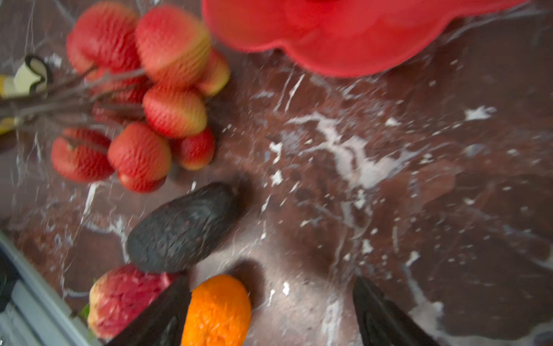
If pixels are streamed from the bottom row upward, does the red-yellow strawberry-like fruit at (x=120, y=297) arrive before the dark avocado at (x=183, y=227)? Yes
From the camera's view, which way would the dark avocado at (x=183, y=227) have to be slid to move it toward the gripper, right or left? Right
